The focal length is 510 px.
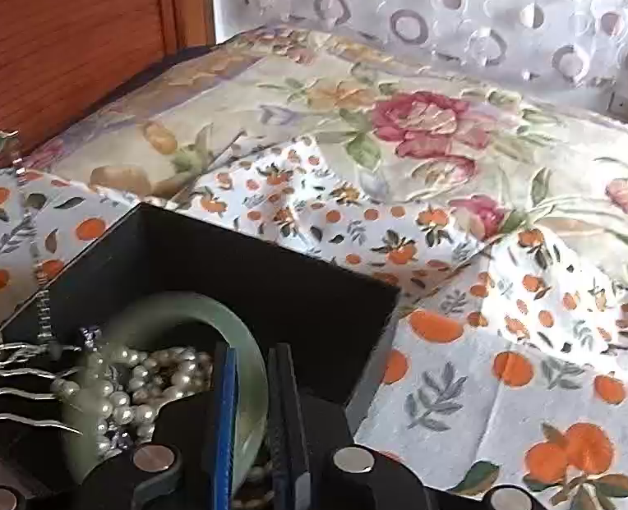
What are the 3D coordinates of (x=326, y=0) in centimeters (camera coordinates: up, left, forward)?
(105.1, -7.6, 191.6)

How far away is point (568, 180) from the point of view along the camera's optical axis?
0.867 m

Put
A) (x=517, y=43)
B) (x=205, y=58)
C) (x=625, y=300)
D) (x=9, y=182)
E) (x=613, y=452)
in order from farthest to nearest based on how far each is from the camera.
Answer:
(x=517, y=43), (x=205, y=58), (x=625, y=300), (x=9, y=182), (x=613, y=452)

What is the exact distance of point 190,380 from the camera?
0.191 meters

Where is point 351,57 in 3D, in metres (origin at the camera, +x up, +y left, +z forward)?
(0.508, -0.105, 1.237)

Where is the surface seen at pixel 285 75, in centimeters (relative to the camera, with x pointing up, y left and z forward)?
(41.7, 6.0, 112.4)

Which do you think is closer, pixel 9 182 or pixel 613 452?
pixel 613 452

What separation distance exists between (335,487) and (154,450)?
1.22 inches

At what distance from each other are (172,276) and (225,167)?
1.793 ft

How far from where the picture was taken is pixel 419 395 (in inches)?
8.55

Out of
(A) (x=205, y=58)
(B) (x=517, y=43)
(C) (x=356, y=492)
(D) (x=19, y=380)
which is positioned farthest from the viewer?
(B) (x=517, y=43)

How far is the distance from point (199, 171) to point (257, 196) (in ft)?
0.477

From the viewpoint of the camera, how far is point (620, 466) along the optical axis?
0.182 metres

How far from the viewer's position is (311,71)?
1.155 m

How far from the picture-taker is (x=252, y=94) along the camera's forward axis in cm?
103.3

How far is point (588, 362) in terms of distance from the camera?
1.572 ft

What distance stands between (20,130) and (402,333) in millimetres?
938

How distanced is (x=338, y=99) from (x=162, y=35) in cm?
50.4

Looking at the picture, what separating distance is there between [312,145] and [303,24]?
4.595ft

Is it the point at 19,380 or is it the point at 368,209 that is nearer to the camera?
the point at 19,380

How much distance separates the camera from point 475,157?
91.3cm

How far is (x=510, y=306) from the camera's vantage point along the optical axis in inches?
18.92

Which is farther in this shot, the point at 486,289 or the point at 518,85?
the point at 518,85
